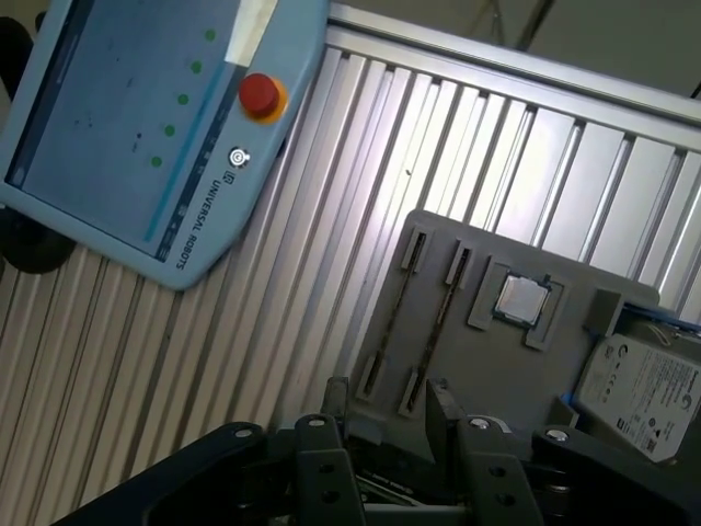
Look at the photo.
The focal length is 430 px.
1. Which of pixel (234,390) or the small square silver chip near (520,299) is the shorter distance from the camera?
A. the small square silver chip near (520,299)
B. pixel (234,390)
A
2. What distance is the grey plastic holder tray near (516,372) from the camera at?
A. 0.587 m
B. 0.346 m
B
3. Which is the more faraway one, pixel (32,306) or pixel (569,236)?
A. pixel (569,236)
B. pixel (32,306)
B
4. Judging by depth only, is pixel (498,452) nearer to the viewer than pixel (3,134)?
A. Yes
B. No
A
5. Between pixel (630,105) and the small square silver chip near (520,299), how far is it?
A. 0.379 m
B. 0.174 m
B
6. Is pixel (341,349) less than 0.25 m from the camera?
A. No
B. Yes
A
